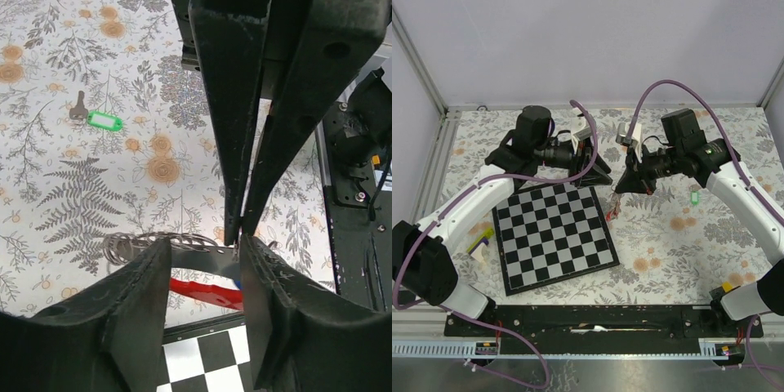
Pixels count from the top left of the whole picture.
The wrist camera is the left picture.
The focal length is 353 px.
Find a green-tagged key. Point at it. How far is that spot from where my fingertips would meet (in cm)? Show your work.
Where the fingertips would meet: pixel (204, 244), depth ≈ 14.9 cm
Green-tagged key: pixel (103, 121), depth ≈ 49.4 cm
Ahead = object depth − fingertip depth = 49.4 − 14.9 = 34.5 cm
Right of the fingertips ≈ -14.7 cm
Down from the fingertips ≈ -12.9 cm
Distance = √(ahead² + right² + down²) = √(34.5² + (-14.7)² + (-12.9)²) = 39.7 cm
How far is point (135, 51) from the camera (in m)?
0.569
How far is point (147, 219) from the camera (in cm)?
44.2
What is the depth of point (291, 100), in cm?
11.7
